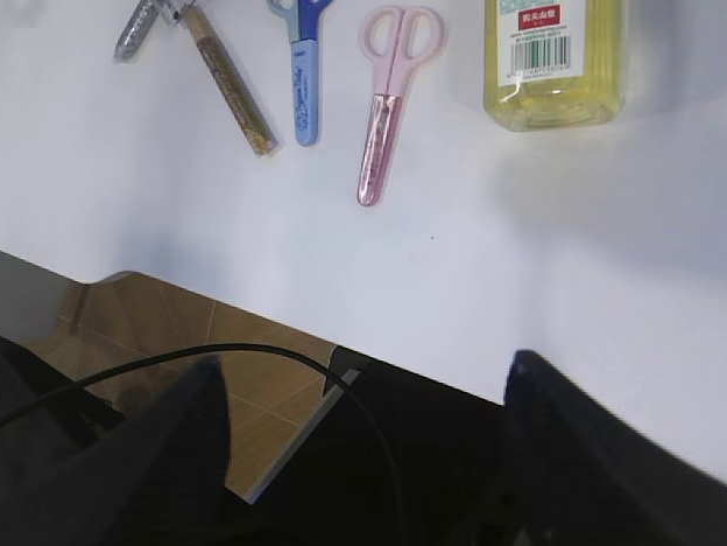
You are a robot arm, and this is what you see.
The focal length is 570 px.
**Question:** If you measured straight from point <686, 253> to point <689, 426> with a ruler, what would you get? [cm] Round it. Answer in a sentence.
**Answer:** A straight line from point <686, 253> to point <689, 426> would be 8 cm long.

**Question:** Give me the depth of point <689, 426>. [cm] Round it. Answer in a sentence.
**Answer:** In camera coordinates, point <689, 426> has a depth of 28 cm.

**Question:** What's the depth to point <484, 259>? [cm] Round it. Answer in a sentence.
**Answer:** Relative to the camera, point <484, 259> sits at a depth of 33 cm.

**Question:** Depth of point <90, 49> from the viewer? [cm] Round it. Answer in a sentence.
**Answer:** Seen from the camera, point <90, 49> lies at a depth of 48 cm.

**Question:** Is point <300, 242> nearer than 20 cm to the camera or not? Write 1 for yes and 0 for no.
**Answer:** 0

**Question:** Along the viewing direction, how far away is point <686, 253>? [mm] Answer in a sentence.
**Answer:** Point <686, 253> appears at a camera distance of 281 mm.

